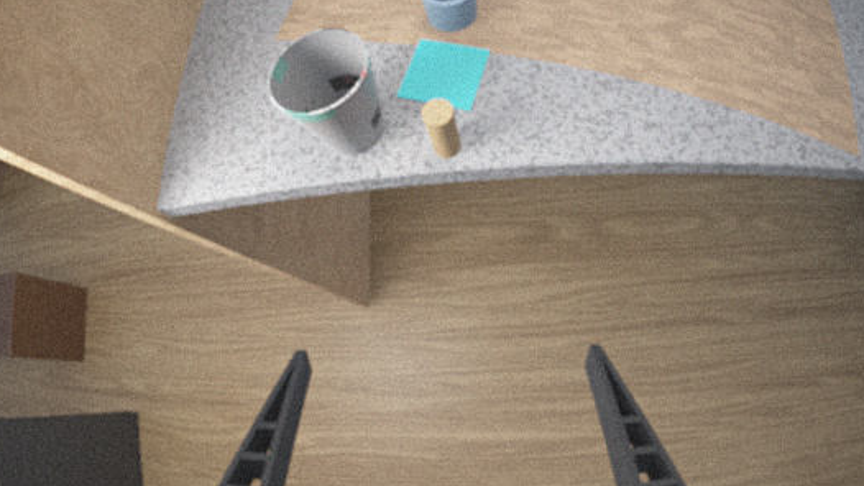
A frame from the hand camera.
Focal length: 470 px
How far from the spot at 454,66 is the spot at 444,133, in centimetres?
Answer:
11 cm
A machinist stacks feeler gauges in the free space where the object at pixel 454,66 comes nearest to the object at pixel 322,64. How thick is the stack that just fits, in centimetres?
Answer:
2 cm
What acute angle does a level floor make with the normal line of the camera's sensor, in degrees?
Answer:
73 deg
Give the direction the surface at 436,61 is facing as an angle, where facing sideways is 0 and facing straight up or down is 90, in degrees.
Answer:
90 deg
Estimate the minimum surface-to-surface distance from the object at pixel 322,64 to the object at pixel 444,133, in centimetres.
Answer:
4 cm
